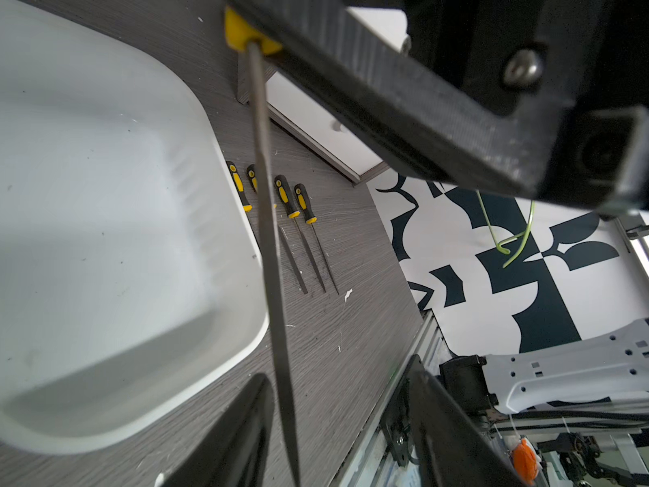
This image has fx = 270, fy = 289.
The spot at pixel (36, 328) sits 17cm from the camera.
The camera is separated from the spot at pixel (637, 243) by 52cm.
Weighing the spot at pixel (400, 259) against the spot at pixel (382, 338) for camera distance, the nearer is the spot at pixel (382, 338).
